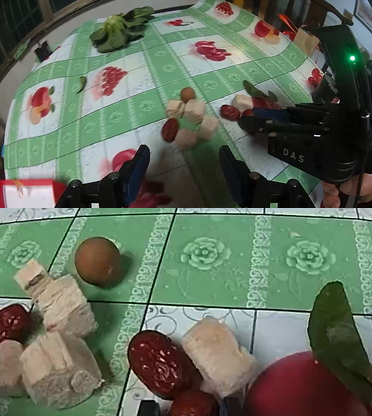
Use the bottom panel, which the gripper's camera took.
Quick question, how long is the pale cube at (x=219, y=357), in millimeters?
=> About 29 mm.
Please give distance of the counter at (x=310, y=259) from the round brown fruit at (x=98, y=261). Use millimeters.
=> About 92 mm.
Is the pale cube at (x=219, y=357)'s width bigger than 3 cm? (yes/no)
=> No.
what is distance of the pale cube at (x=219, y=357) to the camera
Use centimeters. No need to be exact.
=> About 12 cm.
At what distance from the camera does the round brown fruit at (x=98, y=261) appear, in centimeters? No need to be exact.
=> About 15 cm.
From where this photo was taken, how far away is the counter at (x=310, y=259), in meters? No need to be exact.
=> About 0.16 m.
